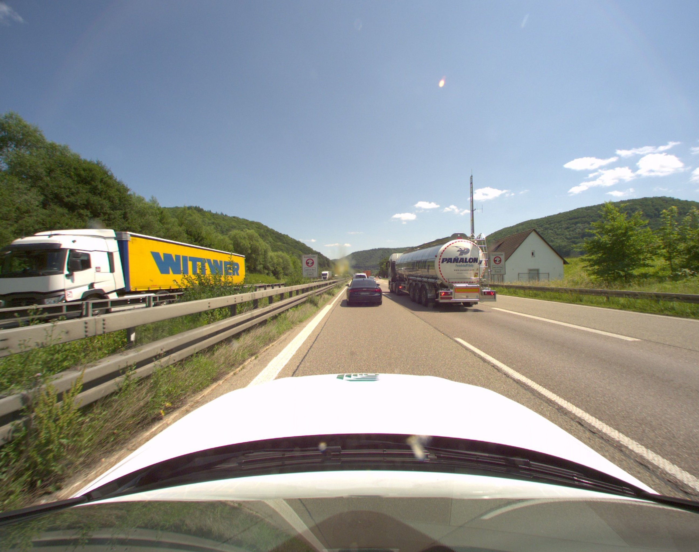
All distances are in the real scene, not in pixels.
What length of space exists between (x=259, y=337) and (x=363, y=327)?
3.15 metres

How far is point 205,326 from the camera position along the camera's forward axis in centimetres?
458

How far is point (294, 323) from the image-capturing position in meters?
8.27

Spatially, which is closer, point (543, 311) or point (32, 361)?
point (32, 361)

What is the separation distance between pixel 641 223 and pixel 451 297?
1531 cm

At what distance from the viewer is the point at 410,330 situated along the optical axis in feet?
24.0

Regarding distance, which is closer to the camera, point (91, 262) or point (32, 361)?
point (32, 361)

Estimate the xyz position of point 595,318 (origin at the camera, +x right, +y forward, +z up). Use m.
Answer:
(8.10, 8.79, -1.47)

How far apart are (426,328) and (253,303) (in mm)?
4978

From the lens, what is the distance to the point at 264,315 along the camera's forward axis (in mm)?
6768

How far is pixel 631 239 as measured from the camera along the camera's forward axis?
1611 cm

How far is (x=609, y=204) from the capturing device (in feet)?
58.2

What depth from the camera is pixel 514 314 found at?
9.97 meters

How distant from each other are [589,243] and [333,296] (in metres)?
17.9

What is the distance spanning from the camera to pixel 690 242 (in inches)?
564

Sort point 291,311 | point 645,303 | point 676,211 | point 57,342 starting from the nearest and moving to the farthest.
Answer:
point 57,342, point 291,311, point 645,303, point 676,211

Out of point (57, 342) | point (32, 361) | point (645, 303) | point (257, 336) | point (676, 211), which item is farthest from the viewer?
point (676, 211)

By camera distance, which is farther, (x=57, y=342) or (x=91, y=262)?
(x=91, y=262)

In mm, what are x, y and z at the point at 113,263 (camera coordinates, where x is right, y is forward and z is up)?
(-11221, 12175, 508)

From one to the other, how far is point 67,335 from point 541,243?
38.3 metres

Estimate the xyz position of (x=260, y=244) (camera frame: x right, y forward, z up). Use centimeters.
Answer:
(-2351, 6560, 742)

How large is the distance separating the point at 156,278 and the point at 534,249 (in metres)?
36.7

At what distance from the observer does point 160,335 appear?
4.17 meters
